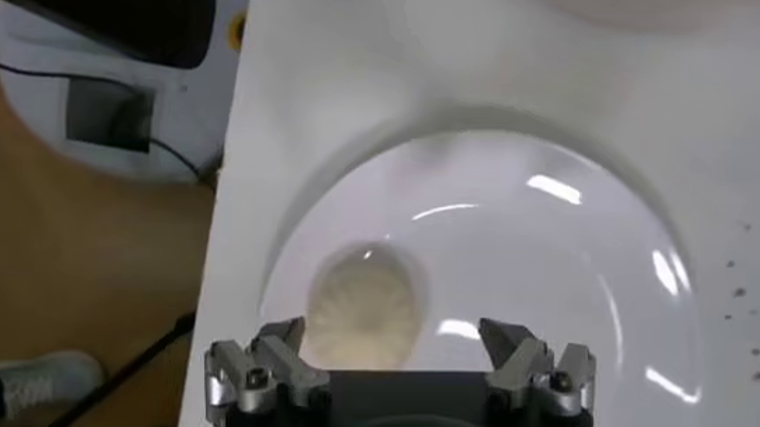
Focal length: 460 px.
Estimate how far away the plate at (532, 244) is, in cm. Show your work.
True size ≈ 29.8 cm
Opposite edges: (326, 193), (697, 364)
Size in the image = sqrt((697 - 326)^2 + (364 - 193)^2) = 409 px
Distance from the camera = focal length * true size / size in the image = 460 * 29.8 / 409 = 33.5 cm
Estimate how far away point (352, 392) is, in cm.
15.3
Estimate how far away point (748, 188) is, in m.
0.342
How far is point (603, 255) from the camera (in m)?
0.331
